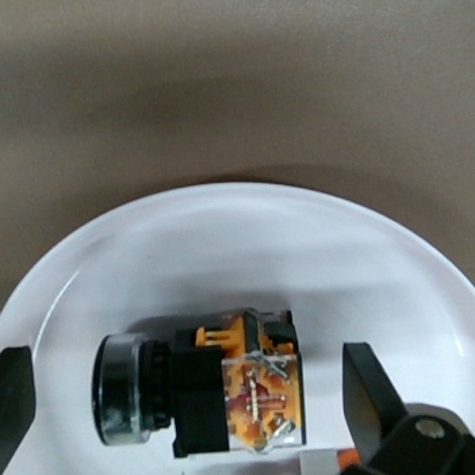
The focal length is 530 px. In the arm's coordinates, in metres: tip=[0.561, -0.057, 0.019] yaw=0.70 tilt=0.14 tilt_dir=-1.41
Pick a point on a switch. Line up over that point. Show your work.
Switch: at (209, 389)
Going straight down, the gripper lands at: (188, 351)
Offset right in the picture ~ 0.006 m
Offset up in the picture ~ -0.009 m
Picture right, in the arm's axes = (cos(yaw), sin(yaw)) = (cos(0.70), sin(0.70)) = (0.765, 0.644)
Picture up, in the arm's axes = (-sin(yaw), cos(yaw)) = (-0.644, 0.765)
Move = offset right * picture right + offset up * picture up = 0.006 * (0.765, 0.644) + (-0.009) * (-0.644, 0.765) = (0.010, -0.003) m
New position = tip + move = (0.561, -0.057) + (0.010, -0.003) = (0.571, -0.060) m
Distance to move = sqrt(0.010**2 + (-0.003)**2) = 0.010 m
Lined up already (within 0.02 m)? 0.010 < 0.02, so yes
